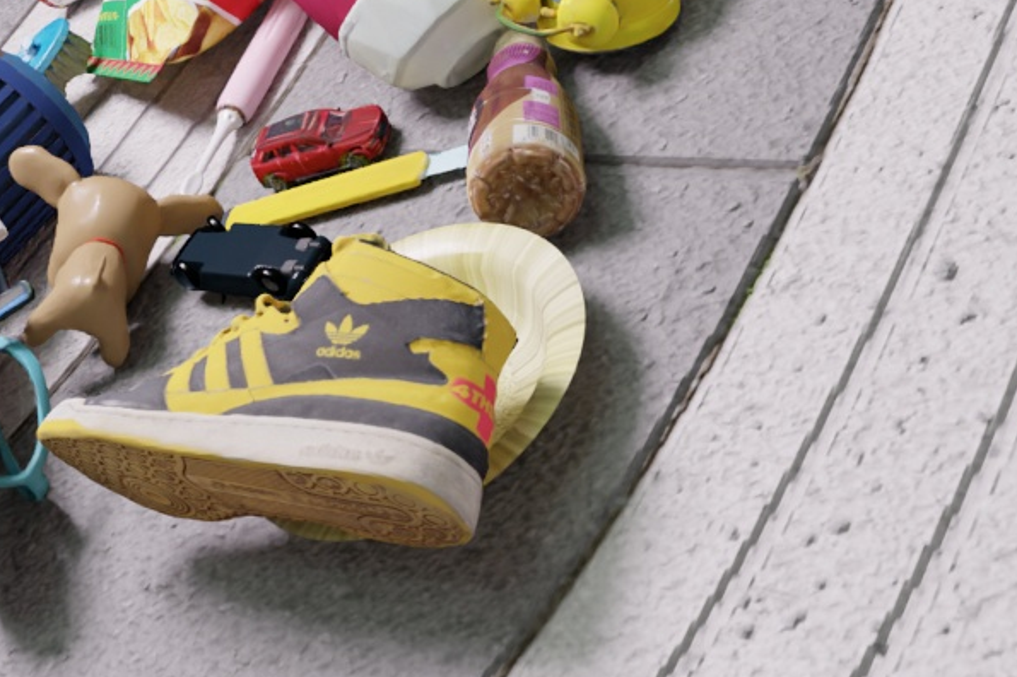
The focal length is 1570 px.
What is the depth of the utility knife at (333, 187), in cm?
91.1
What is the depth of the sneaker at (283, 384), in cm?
70.0
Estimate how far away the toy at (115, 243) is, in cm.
92.8
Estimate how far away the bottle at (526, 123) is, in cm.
84.1
